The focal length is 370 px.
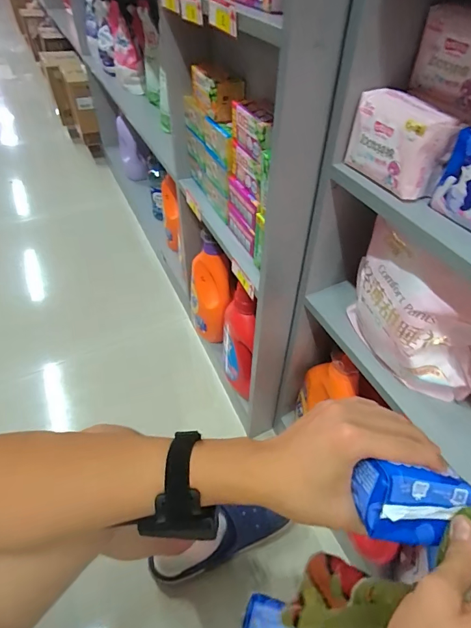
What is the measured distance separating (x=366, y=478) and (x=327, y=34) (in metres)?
0.419

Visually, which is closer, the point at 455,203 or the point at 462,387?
the point at 455,203

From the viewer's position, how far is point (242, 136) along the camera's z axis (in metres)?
0.564

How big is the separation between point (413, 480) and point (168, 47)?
3.869ft

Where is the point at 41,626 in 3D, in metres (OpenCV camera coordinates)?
(-0.334, 0.541, 0.794)

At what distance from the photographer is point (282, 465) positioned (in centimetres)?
32.5

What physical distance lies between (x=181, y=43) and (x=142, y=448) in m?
0.730

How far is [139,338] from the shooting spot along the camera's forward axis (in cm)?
136.0

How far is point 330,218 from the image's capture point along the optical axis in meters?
0.500

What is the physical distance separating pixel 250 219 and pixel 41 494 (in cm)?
46.1

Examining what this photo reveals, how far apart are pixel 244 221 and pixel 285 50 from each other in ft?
1.076

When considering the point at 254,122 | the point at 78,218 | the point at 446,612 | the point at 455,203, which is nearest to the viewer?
the point at 446,612

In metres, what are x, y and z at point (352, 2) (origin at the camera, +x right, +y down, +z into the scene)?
(0.115, -0.310, 0.314)

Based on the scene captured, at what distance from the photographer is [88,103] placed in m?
1.707

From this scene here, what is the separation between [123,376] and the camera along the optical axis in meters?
1.379

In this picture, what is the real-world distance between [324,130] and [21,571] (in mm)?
528

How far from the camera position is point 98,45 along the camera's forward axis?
54.71 inches

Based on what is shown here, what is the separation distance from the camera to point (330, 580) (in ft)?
1.778

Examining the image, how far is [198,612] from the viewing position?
80.3 centimetres

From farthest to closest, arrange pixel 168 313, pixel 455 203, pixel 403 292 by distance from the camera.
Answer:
pixel 168 313
pixel 403 292
pixel 455 203

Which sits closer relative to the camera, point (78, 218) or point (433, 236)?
point (433, 236)

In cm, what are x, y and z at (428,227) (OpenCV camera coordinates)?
(20.6, -9.4, 36.3)
